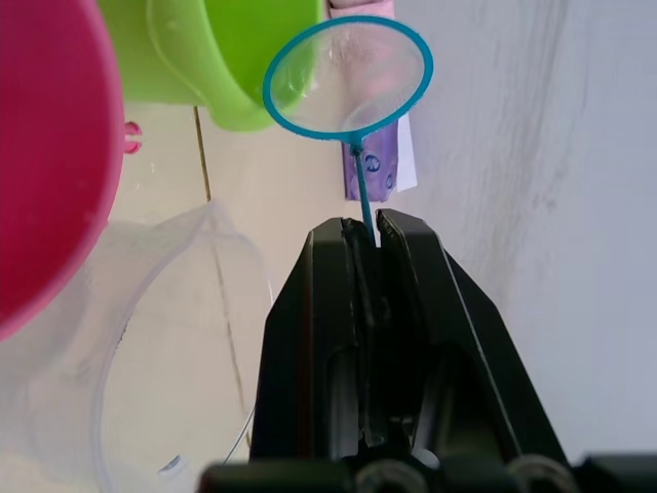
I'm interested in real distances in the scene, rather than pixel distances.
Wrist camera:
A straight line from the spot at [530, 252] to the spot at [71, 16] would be 70cm long.
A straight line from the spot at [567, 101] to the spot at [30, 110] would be 64cm long.
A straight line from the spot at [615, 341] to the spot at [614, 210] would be 24cm long.
